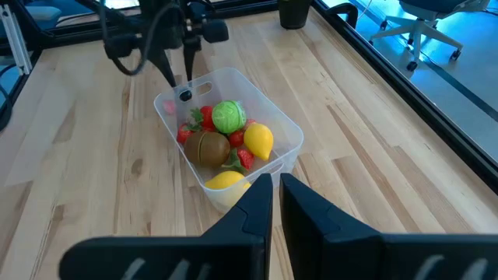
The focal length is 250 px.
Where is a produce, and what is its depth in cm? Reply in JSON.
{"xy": [206, 148], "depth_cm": 35.2}
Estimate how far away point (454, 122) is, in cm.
40.6
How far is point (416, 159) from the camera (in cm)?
38.0
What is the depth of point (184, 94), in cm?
39.2
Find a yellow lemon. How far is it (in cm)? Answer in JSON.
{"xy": [258, 136], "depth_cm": 32.9}
